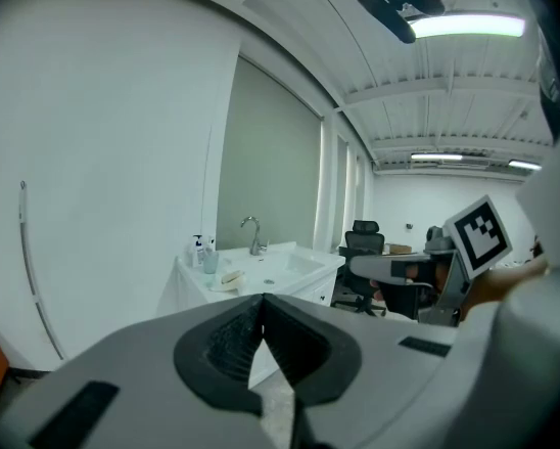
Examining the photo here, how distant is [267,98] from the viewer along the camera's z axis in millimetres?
1222

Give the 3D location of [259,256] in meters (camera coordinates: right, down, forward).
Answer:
(-0.137, 0.211, 1.007)

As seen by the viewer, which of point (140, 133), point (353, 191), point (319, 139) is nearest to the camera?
point (140, 133)

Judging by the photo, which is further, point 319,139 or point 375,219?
point 375,219

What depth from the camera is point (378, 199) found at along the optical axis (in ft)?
13.831

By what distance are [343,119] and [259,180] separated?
2132mm

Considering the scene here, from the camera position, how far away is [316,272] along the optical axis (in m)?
0.785

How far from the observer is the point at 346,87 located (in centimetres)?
162.3

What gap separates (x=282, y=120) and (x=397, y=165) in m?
4.292

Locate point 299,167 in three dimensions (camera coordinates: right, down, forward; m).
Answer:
(0.233, -0.650, 1.698)

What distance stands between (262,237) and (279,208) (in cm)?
34.8

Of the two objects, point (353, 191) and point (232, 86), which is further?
point (353, 191)

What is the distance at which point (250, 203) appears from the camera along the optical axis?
4.070 ft

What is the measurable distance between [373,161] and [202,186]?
14.903ft

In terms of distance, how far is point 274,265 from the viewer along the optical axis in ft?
3.520

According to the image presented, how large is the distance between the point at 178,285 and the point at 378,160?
4.886m

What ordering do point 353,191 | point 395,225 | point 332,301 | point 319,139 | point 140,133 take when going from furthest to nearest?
point 395,225, point 353,191, point 319,139, point 332,301, point 140,133

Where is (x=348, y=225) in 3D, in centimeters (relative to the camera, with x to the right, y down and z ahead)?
(132.7, 2.3, 288.7)

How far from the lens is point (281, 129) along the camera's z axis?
1.408m

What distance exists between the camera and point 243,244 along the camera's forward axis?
4.064 ft

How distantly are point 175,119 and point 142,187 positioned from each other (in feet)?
1.301

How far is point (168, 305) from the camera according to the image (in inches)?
26.62

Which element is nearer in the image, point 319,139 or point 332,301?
point 332,301
